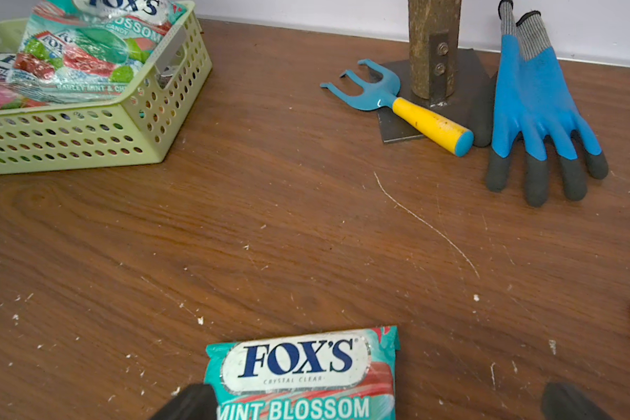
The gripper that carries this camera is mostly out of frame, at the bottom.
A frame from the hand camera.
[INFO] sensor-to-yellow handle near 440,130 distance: 35.1 cm
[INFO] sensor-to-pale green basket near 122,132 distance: 37.2 cm
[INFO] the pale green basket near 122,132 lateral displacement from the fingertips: left by 25.9 cm
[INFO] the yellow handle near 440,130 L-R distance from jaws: right by 7.4 cm
